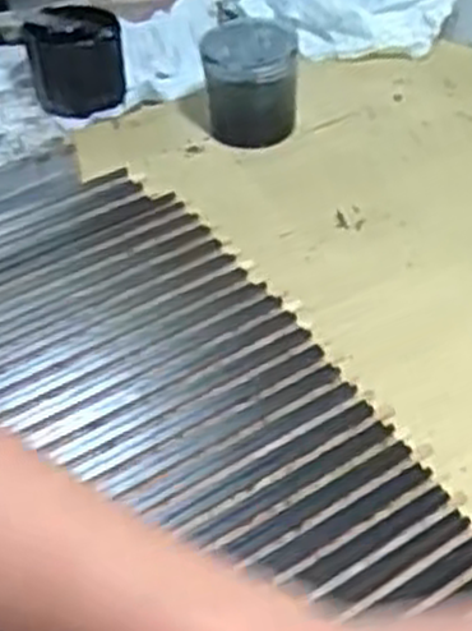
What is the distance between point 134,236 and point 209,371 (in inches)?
5.76

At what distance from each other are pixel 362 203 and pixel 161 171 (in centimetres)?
18.1

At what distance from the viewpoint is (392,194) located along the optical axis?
798 mm

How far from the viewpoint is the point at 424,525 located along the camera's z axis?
0.508 m

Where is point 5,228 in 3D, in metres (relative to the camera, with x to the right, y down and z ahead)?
(-0.159, -0.060, 0.706)

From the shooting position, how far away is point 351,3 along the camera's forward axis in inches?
38.02

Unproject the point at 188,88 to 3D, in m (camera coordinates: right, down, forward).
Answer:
(-0.043, -0.208, 0.938)

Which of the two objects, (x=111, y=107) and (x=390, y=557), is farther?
(x=111, y=107)

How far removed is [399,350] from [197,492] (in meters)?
0.208

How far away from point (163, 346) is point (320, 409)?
4.17 inches

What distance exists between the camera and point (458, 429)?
0.615 metres

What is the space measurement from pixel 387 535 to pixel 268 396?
0.114m

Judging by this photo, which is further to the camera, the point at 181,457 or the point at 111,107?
the point at 111,107

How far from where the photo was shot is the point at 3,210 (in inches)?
28.65

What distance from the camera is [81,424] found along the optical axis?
0.566 metres

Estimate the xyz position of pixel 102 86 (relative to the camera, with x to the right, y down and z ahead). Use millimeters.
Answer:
(-121, -209, 934)

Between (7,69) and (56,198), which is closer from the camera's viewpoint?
(56,198)

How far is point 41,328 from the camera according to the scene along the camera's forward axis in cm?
63.7

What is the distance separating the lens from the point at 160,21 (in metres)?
1.032

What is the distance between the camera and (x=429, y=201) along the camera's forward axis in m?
0.784

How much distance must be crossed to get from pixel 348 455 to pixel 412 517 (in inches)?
2.02

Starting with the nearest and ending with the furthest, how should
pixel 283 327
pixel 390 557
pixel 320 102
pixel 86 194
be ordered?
pixel 390 557, pixel 283 327, pixel 86 194, pixel 320 102

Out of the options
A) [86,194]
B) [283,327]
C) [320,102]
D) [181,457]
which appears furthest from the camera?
[320,102]
